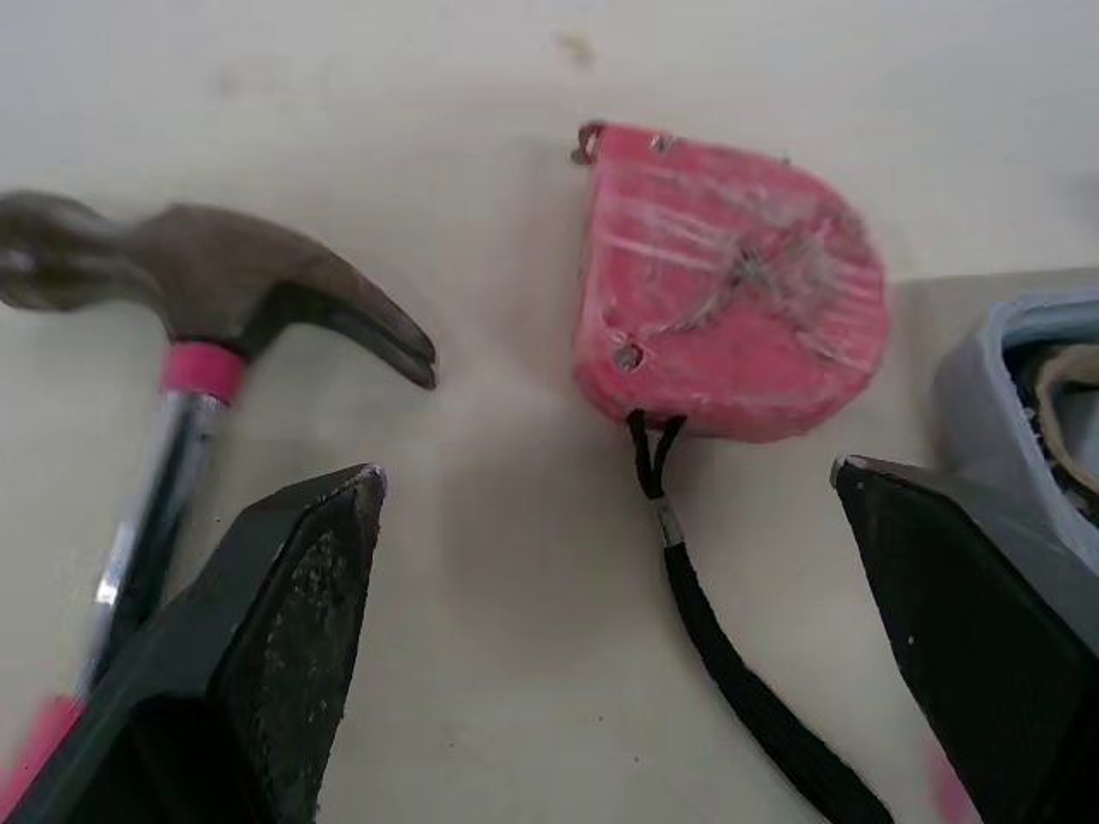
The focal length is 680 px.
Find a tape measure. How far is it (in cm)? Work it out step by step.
Location: (730, 292)
Endpoints: (581, 279), (884, 290)
Span in pixels = √((884 - 581)² + (290 - 279)²) = 303 px
Actual span ≈ 5.7 cm
Distance from the camera = focal length × actual span / span in pixels = 680 × 5.7 / 303 = 12.8 cm
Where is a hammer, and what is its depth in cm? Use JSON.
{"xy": [225, 292], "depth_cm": 10.6}
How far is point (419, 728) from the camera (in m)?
0.098
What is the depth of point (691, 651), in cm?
10.9
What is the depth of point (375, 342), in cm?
11.5
